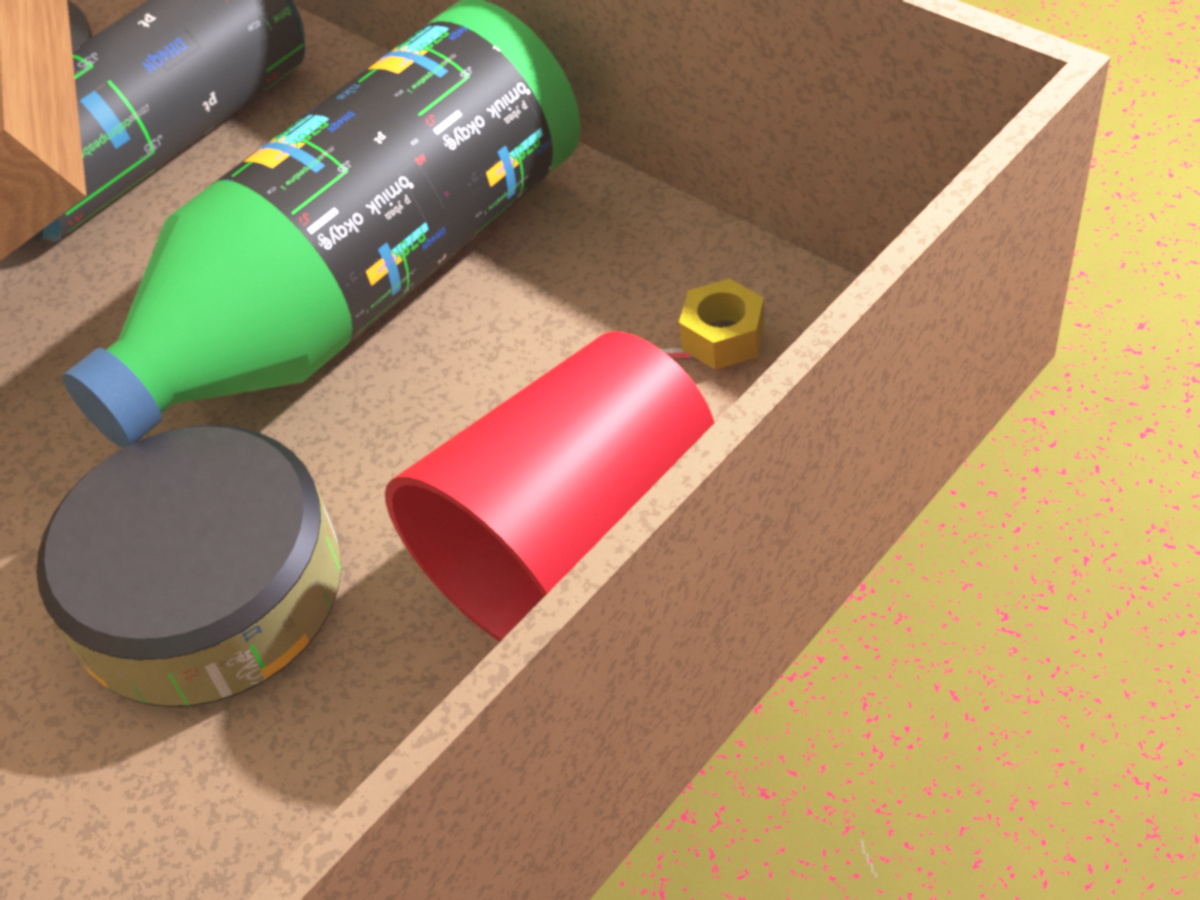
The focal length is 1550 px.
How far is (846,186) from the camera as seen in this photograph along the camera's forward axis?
0.516m

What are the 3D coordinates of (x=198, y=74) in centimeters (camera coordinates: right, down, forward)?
(-15.3, -14.3, 59.3)

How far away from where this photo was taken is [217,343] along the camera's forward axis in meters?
0.483

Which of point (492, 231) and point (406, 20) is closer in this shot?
point (492, 231)

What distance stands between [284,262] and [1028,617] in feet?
0.817

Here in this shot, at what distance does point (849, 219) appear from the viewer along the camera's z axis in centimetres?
52.6

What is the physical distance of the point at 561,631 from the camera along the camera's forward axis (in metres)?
0.324

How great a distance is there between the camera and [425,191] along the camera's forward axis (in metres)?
0.510

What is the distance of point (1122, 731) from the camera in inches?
16.80

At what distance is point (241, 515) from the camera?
0.457 metres

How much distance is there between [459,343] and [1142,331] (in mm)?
231

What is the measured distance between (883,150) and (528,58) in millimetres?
127

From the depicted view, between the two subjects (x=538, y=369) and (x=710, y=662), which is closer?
(x=710, y=662)

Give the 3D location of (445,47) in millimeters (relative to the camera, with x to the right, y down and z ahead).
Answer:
(-52, -137, 528)

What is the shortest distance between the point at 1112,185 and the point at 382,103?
0.262 m

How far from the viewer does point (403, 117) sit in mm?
511

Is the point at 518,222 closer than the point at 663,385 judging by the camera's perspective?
No
